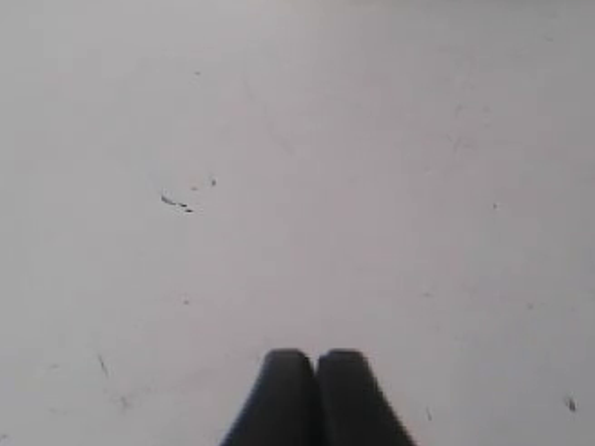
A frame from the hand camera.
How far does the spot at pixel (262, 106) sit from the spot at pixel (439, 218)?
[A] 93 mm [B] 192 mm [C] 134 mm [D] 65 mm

[A] 93 mm

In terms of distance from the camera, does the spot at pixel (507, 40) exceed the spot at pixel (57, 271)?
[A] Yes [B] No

[A] Yes

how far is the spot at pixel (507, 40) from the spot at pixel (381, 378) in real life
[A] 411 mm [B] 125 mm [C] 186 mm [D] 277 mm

[C] 186 mm

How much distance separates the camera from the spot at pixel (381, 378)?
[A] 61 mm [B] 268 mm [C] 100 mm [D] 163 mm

[B] 268 mm

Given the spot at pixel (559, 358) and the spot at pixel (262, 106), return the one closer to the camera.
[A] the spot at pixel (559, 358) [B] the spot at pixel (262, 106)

[A] the spot at pixel (559, 358)

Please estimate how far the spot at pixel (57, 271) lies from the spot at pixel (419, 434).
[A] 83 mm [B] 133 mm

[B] 133 mm

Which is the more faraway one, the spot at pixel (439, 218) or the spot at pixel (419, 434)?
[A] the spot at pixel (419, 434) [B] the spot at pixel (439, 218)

[B] the spot at pixel (439, 218)

